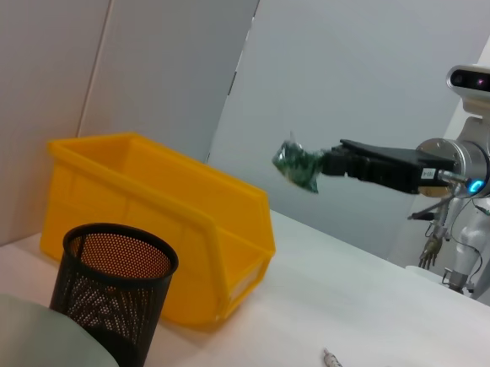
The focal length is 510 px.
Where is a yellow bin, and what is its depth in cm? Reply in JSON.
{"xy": [126, 179], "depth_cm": 47.0}
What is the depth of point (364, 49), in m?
0.89
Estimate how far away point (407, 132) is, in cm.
92.8
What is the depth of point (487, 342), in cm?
70.0
